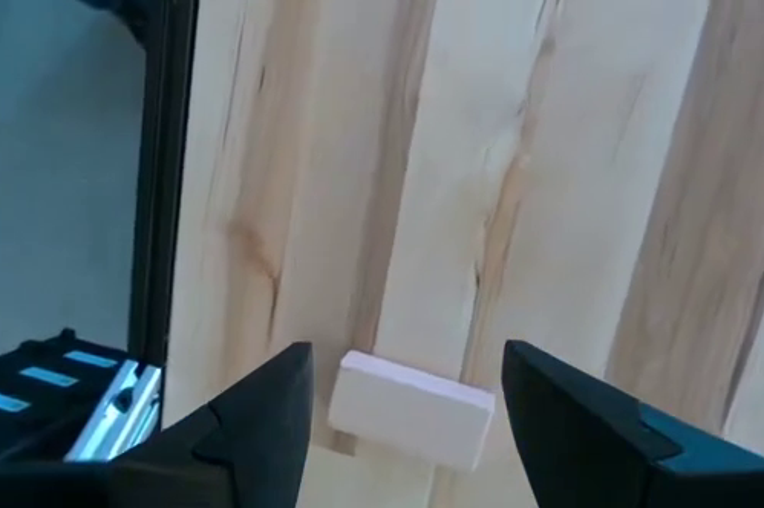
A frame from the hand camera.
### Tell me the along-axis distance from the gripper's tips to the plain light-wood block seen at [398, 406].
6.7 centimetres

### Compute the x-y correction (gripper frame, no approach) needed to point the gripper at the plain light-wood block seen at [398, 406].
0.2 centimetres right, then 6.0 centimetres down

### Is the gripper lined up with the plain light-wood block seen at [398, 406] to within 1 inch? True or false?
false

